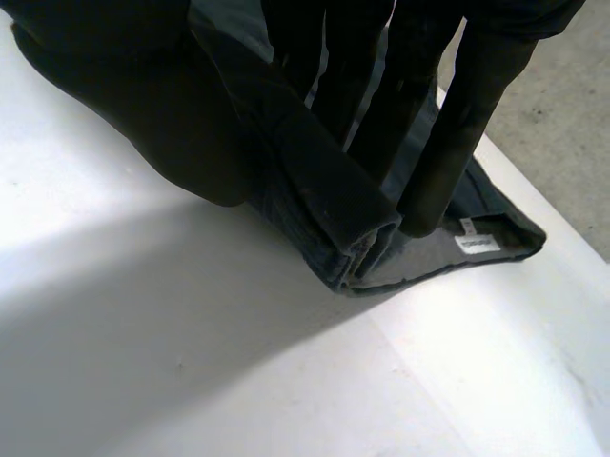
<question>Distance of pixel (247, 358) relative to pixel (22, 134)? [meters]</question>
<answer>approximately 0.13 meters</answer>
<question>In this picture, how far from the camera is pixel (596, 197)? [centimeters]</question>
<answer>approximately 57 centimeters</answer>
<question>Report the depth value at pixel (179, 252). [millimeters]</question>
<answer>approximately 161 millimeters</answer>
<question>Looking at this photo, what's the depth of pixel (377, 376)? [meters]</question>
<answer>approximately 0.18 meters</answer>
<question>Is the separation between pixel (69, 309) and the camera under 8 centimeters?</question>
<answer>nope</answer>
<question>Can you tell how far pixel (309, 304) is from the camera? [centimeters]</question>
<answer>approximately 18 centimeters</answer>
